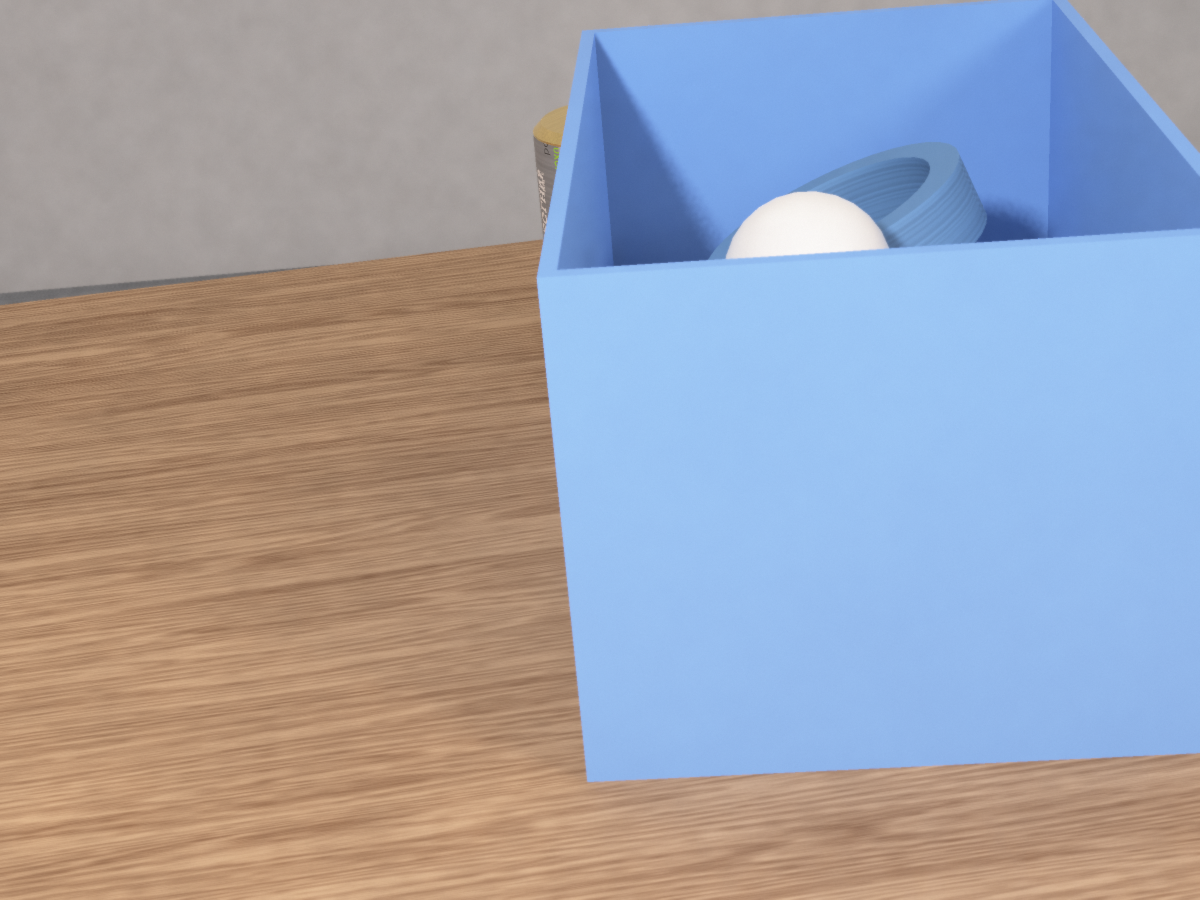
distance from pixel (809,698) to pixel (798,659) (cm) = 1.5
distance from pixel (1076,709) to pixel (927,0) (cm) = 255.4
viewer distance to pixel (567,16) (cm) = 298.8
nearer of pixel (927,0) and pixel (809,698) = pixel (809,698)
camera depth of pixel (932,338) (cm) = 53.9
